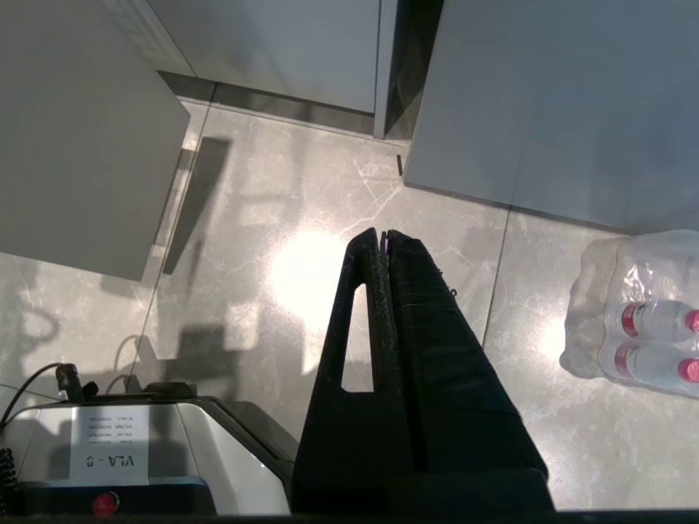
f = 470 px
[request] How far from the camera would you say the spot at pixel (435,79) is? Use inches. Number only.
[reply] 19.9
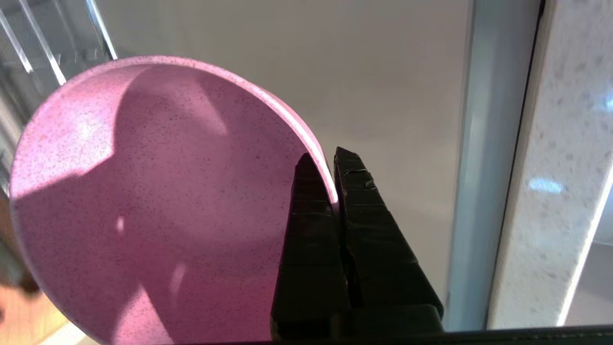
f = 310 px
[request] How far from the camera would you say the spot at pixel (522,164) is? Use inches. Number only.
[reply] 7.3
